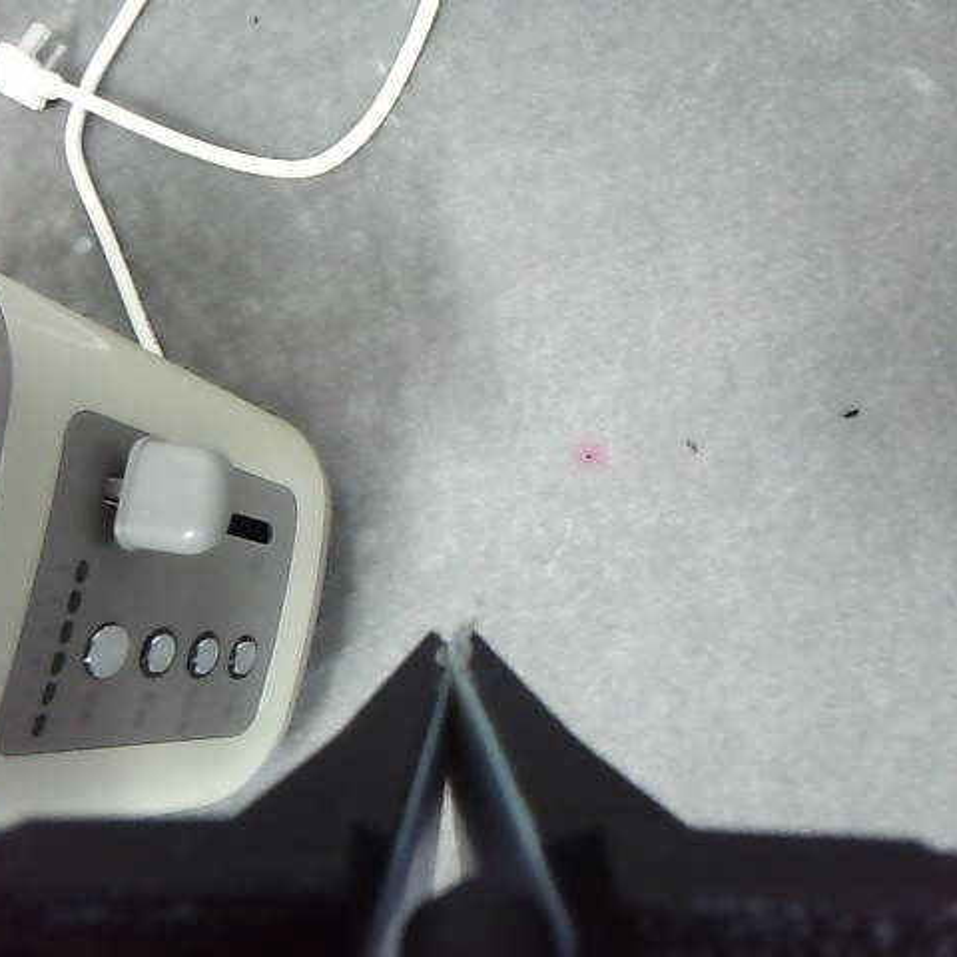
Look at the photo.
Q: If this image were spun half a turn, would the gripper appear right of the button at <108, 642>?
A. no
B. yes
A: A
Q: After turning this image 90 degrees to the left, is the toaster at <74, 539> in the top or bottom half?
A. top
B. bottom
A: B
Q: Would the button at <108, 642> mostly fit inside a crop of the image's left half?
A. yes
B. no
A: A
